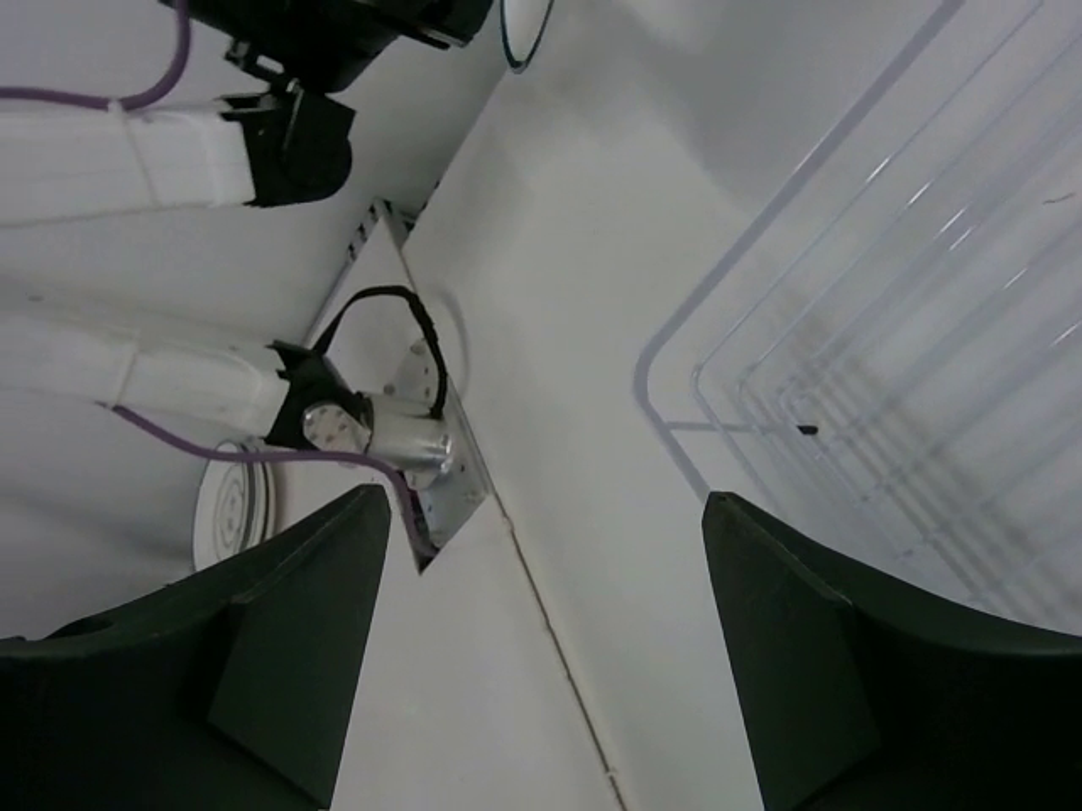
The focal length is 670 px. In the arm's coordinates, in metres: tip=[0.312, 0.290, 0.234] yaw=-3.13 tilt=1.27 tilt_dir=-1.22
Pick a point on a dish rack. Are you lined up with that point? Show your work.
Dish rack: pixel (879, 338)
Where the gripper would land, going straight down: (921, 549)
Offset right in the picture ≈ -0.005 m
Offset up in the picture ≈ 0.106 m
Picture right, in the arm's axes = (cos(yaw), sin(yaw)) = (cos(-3.13), sin(-3.13)) = (-1.000, -0.012)
Picture up, in the arm's axes = (-sin(yaw), cos(yaw)) = (0.012, -1.000)
Move = offset right · picture right + offset up · picture up = -0.005 · (-1.000, -0.012) + 0.106 · (0.012, -1.000) = (0.006, -0.106) m
New position = tip + move = (0.312, 0.290) + (0.006, -0.106) = (0.318, 0.184) m
Distance to move = √(0.006² + (-0.106)²) = 0.106 m
Lined up (within 0.02 m)? 0.106 ≥ 0.02, so no
